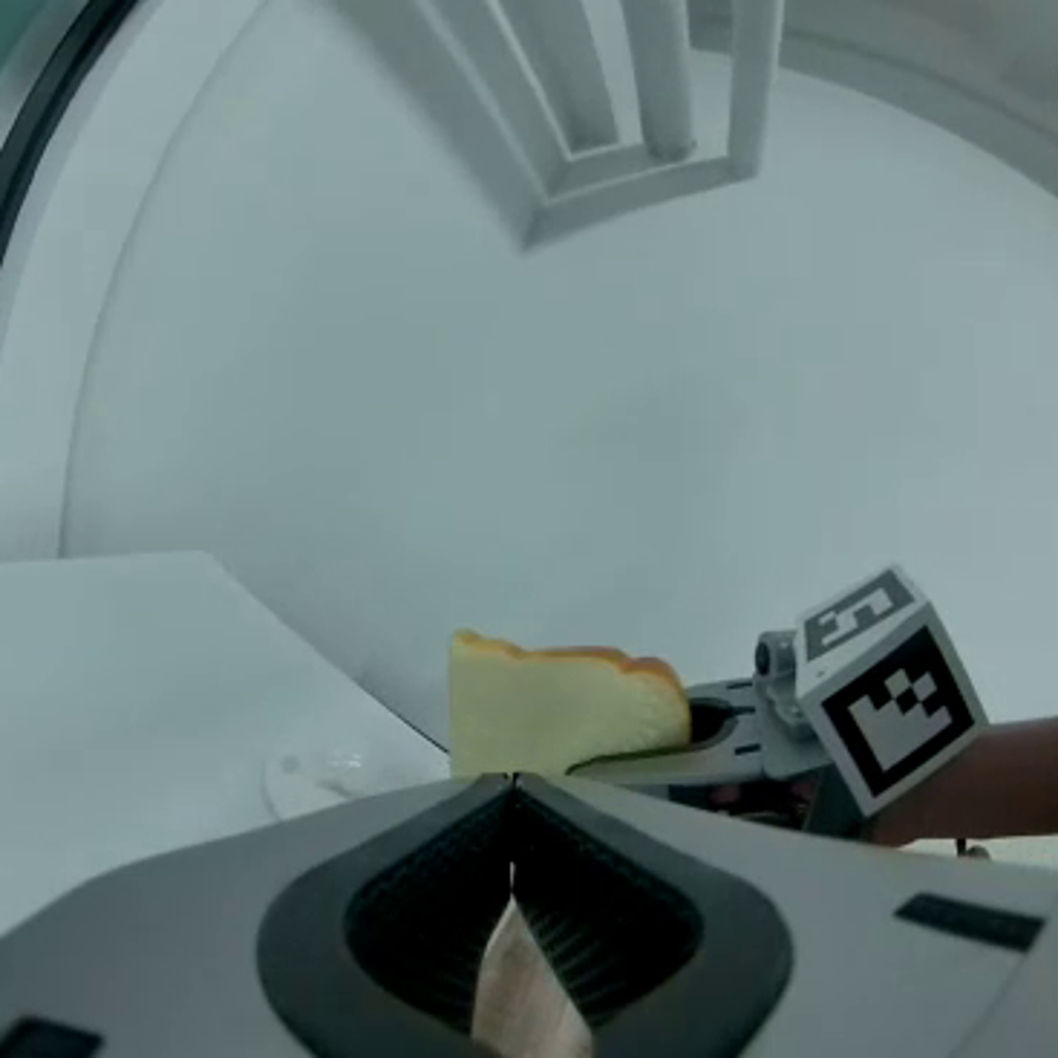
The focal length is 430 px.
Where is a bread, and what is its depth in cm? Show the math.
Location: (560, 710)
Endpoints: (451, 703), (687, 703)
Apparent span = 687 − 451 = 236 px
Real span ≈ 12.4 cm
Distance = focal length × real span ÷ apparent span = 430 × 12.4 ÷ 236 = 22.6 cm
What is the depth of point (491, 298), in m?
1.075
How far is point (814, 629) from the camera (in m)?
0.181
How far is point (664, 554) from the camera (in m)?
1.022
